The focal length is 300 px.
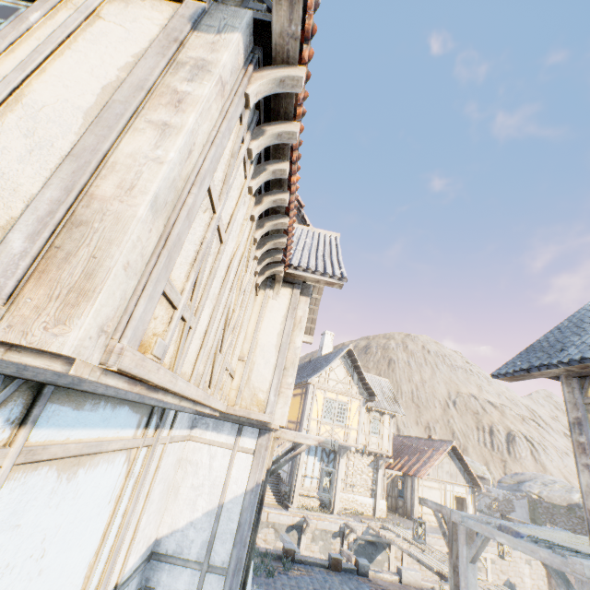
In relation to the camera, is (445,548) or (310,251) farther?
(445,548)

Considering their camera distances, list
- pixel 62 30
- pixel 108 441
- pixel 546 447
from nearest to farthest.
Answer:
pixel 62 30, pixel 108 441, pixel 546 447

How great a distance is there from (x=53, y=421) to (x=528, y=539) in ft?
26.2

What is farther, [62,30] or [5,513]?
[62,30]

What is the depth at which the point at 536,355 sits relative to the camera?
5.84 m

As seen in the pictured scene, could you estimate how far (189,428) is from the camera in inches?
221

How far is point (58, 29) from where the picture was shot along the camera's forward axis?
6.86 feet

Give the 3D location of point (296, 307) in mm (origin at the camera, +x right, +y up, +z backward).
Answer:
(30, -267, -6328)

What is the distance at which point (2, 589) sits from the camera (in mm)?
1893

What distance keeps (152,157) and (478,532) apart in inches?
362

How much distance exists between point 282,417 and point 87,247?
4.84 m

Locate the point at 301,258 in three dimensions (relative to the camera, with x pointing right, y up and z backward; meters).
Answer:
(0.16, 0.84, -6.83)

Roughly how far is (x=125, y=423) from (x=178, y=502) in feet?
10.6

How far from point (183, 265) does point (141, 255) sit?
0.52 metres

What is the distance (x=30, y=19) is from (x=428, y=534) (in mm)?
25194

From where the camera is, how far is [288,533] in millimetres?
15648

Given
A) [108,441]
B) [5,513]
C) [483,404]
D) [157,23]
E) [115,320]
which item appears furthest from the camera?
[483,404]

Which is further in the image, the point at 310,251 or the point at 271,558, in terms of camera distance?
the point at 271,558

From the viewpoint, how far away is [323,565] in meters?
10.3

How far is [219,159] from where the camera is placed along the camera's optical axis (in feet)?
7.52

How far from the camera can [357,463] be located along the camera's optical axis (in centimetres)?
2184

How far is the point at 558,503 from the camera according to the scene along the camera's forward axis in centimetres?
3328

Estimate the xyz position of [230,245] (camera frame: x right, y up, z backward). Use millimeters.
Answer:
(-730, 554, -3314)
